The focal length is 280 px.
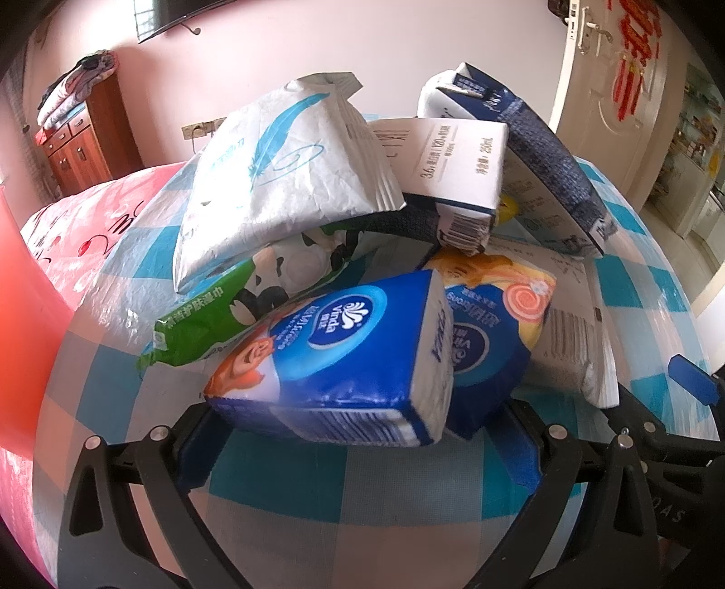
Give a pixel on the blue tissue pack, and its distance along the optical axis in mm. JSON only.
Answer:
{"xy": [335, 363], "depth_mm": 66}

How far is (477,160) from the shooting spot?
0.291ft

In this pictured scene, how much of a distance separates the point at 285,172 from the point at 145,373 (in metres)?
0.122

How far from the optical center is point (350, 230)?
0.115 m

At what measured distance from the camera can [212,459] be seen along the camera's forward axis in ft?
0.235

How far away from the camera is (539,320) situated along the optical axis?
0.274ft

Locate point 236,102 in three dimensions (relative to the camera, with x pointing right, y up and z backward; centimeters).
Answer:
(-62.9, 99.9, -107.6)

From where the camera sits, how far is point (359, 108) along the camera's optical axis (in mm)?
1096

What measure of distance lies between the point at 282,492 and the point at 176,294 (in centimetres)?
12.4

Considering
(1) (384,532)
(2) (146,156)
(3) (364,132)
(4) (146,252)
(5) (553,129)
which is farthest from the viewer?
(2) (146,156)

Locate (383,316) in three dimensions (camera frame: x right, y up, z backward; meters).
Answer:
(0.006, -0.005, -0.071)

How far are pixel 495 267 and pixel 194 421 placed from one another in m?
0.123

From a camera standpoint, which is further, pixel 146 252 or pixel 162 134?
pixel 162 134

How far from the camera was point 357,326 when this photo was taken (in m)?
0.072

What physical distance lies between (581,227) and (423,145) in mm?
91

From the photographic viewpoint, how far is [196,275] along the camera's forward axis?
0.120 metres

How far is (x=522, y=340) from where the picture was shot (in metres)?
0.082

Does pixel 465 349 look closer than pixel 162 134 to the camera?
Yes
